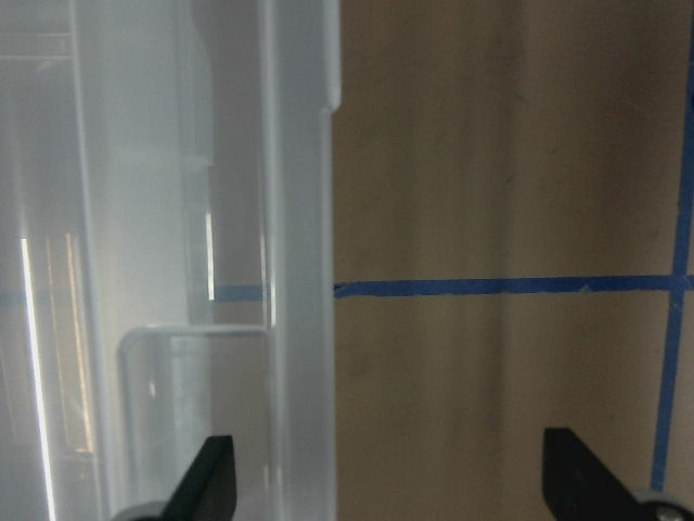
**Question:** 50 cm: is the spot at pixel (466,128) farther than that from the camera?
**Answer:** Nope.

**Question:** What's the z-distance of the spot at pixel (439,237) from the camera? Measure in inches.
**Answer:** Approximately 12.3 in.

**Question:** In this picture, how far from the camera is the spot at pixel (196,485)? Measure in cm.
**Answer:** Approximately 11.6 cm.

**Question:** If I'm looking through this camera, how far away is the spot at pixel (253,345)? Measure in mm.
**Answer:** Approximately 311 mm.

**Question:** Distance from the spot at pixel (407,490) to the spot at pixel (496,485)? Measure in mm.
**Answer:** Approximately 60 mm.

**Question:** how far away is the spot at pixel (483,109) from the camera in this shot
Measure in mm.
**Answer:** Approximately 301 mm.

